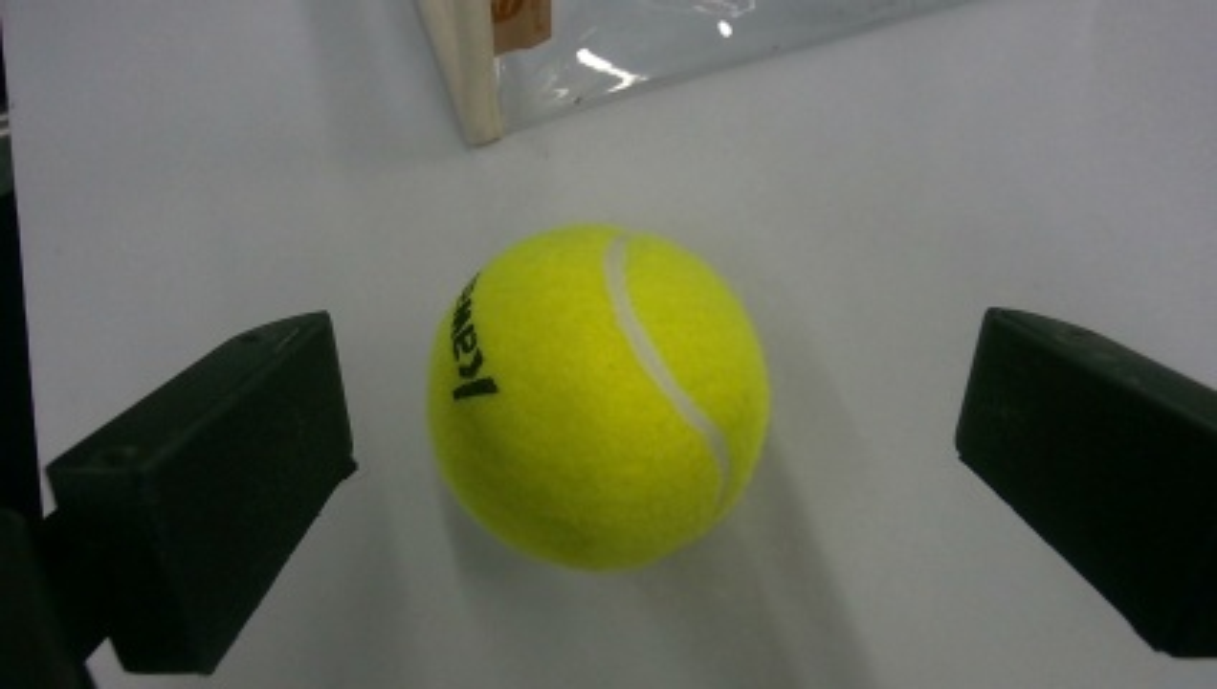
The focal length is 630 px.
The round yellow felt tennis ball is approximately 6.0 cm in width.
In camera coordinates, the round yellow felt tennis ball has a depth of 9.5 cm.
